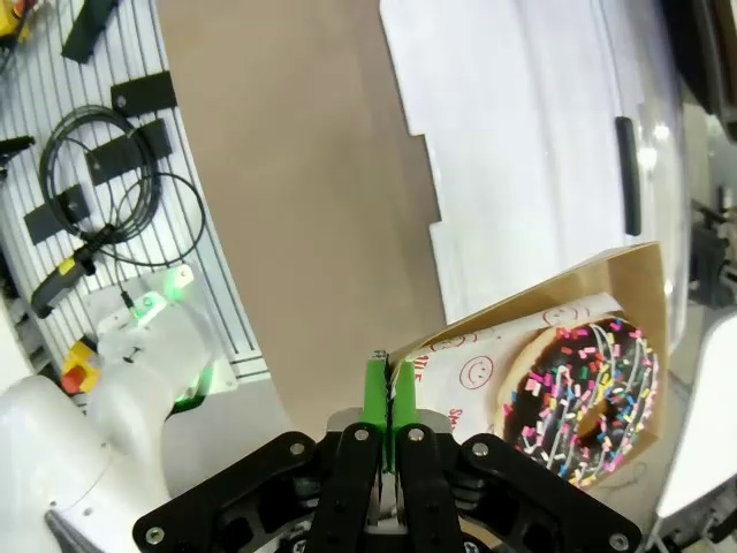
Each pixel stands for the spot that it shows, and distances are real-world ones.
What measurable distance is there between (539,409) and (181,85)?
0.467 meters

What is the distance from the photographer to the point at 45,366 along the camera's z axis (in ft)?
2.177

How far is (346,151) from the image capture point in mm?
444

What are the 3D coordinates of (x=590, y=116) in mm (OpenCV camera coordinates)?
(266, -204, 430)

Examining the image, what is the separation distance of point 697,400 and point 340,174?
80.6 cm

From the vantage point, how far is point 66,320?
63.9 cm

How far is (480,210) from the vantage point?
46.7 cm

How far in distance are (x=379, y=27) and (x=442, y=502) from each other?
1.486 ft

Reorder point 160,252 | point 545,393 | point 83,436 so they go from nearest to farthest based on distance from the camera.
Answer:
1. point 545,393
2. point 83,436
3. point 160,252

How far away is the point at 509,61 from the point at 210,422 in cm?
87.2

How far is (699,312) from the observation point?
1.388 meters

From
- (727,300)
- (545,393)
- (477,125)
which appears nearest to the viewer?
(545,393)

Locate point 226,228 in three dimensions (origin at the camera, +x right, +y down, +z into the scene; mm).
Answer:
(-167, -66, 467)

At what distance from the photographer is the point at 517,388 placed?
0.521 feet

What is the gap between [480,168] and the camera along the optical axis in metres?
0.450

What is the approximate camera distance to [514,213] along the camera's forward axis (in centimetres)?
46.9

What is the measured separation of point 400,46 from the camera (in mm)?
391

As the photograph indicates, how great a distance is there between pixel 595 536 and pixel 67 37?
2.641 feet

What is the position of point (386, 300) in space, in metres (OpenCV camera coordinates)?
(0.020, 0.017, 0.508)

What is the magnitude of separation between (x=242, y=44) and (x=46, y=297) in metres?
0.556

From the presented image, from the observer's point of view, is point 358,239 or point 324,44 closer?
point 324,44

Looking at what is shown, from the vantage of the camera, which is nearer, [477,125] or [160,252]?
[477,125]

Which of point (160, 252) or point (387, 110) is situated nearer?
point (387, 110)
